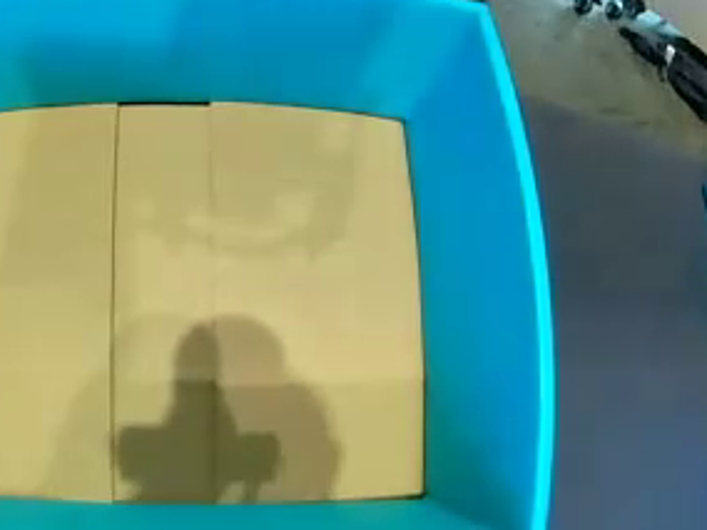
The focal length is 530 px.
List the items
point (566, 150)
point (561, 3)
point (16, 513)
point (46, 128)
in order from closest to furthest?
1. point (16, 513)
2. point (46, 128)
3. point (566, 150)
4. point (561, 3)

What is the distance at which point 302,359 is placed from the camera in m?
0.340

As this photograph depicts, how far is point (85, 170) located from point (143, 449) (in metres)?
0.193

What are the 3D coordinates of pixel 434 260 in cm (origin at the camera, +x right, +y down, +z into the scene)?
(5.6, -0.5, 36.1)

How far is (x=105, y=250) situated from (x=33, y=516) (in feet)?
0.578

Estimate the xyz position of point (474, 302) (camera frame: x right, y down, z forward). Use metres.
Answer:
(0.072, 0.019, 0.307)

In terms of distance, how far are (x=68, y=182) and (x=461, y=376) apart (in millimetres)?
285

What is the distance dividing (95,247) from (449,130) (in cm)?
24.2

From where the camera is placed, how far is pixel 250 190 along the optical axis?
354 mm

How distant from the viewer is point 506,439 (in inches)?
10.23

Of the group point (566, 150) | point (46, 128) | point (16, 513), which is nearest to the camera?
point (16, 513)

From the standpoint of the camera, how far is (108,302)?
309 millimetres

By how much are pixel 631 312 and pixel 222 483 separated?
39.0 cm

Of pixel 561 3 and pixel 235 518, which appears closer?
pixel 235 518

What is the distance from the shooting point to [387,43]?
0.309 metres

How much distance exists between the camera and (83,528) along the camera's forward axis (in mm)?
223

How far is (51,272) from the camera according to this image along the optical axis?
302 millimetres

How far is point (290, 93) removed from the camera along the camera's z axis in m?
0.362

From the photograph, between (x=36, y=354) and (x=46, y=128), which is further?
(x=46, y=128)

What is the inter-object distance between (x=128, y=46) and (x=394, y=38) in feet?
0.519

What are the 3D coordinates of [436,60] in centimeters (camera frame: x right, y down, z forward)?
(6.1, -13.4, 32.7)

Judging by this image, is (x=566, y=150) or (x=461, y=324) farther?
(x=566, y=150)

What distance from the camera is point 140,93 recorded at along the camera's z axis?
336 millimetres
